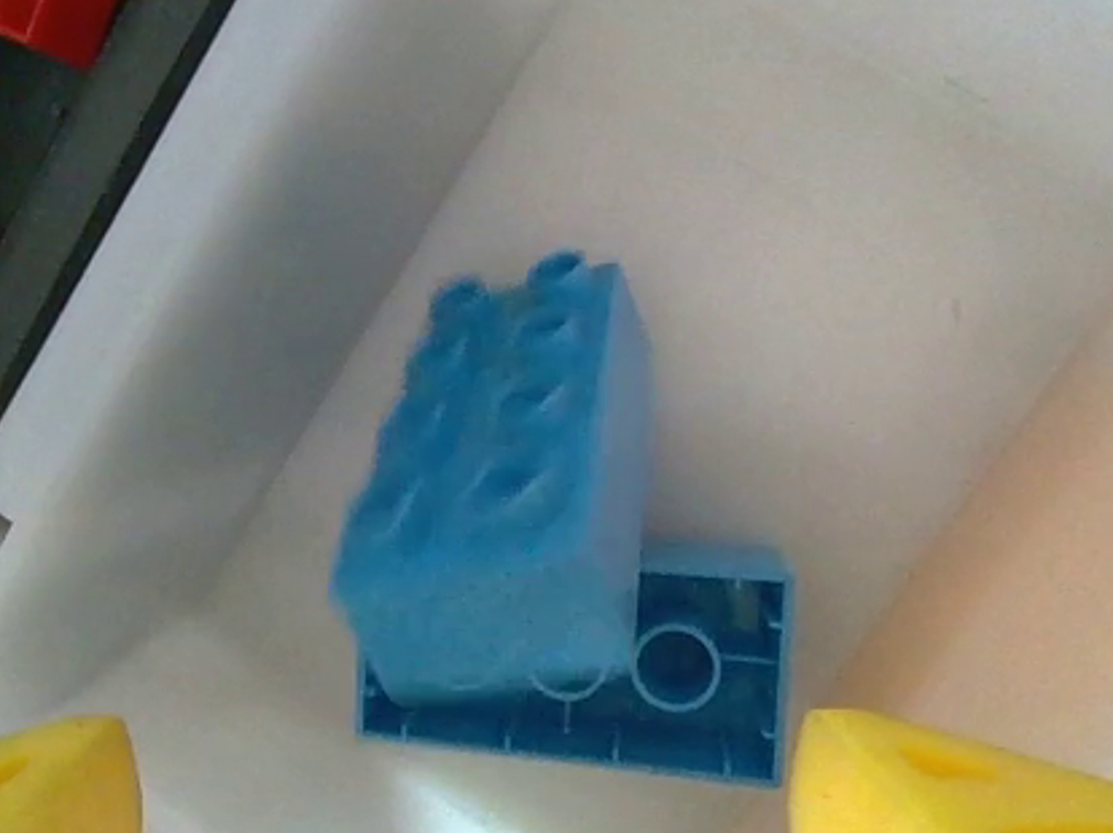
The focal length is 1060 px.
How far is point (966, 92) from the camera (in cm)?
15.8
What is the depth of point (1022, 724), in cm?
11.4
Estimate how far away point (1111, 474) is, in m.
0.13
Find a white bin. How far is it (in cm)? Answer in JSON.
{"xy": [896, 33], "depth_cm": 15.4}
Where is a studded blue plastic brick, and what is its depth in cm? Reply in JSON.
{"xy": [485, 576], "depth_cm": 12.6}
